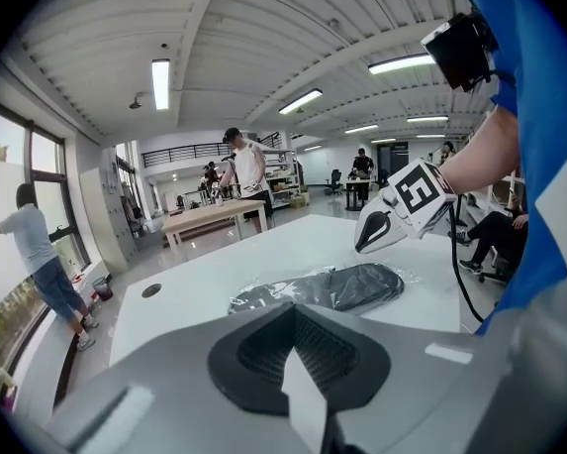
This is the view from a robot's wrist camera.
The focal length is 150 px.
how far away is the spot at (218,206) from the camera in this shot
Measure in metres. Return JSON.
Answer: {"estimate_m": 1.70}
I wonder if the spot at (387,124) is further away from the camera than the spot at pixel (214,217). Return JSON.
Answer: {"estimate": true}
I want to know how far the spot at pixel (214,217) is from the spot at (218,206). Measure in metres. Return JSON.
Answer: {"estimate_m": 0.44}
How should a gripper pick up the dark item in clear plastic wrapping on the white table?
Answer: Grip it gently but firmly, since the plastic is slippery.
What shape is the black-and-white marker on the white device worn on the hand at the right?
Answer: The marker is square.
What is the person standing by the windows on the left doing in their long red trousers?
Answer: The person by the windows is wearing blue shorts, not long red trousers, and seems to be reaching toward the window.
